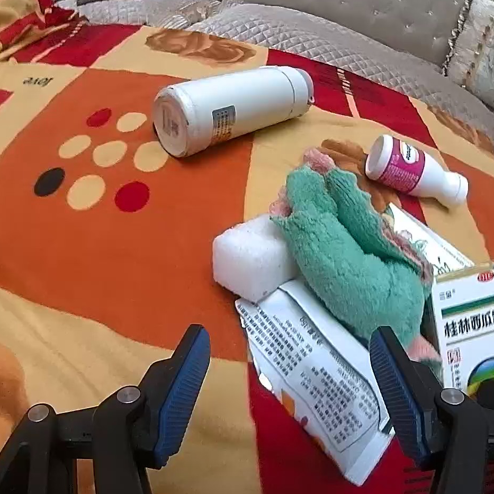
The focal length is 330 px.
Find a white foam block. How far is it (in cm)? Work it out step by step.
Position in the image: (249, 257)
Opposite edges: (233, 226), (266, 296)
Size in the image = sqrt((266 - 233)^2 + (296 - 226)^2) = 77 px
Actual size ≈ 4.5 cm
Depth = focal length * actual size / size in the image = 330 * 4.5 / 77 = 19.3 cm
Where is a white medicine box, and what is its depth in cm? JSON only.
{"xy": [477, 321], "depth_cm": 17.1}
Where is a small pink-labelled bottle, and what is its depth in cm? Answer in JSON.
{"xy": [415, 173], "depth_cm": 29.6}
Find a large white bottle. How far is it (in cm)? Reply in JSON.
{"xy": [236, 107], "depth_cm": 25.9}
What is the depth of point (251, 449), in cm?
15.3
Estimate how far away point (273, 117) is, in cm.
30.3
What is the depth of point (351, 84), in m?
0.483
